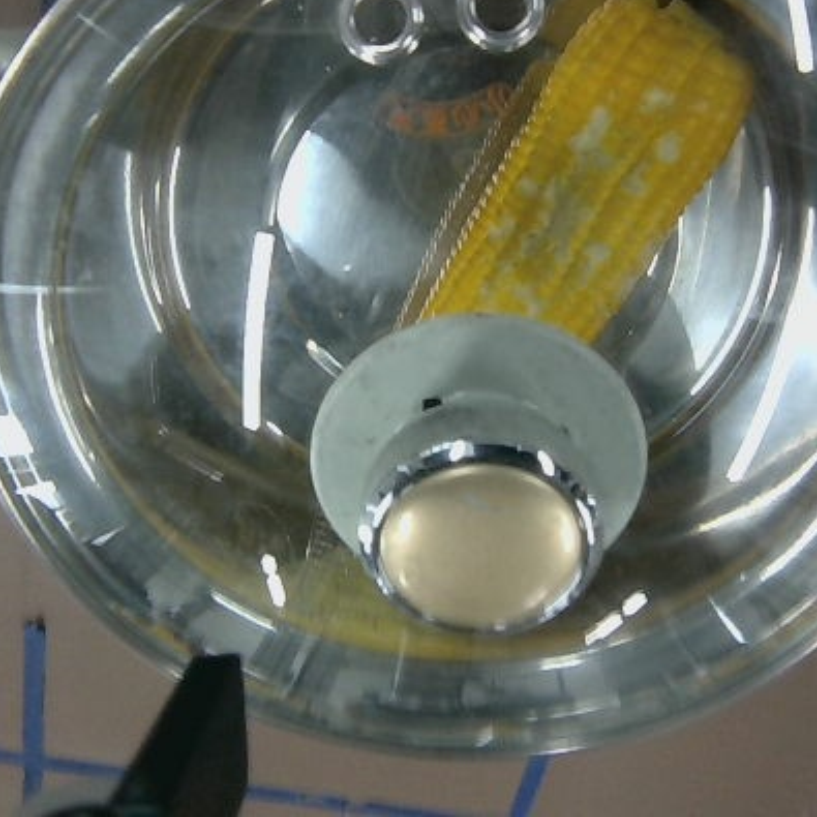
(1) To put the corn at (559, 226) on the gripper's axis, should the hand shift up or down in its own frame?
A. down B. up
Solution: B
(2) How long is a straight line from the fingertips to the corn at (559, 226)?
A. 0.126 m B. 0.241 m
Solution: A
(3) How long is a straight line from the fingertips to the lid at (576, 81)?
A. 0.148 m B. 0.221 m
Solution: A
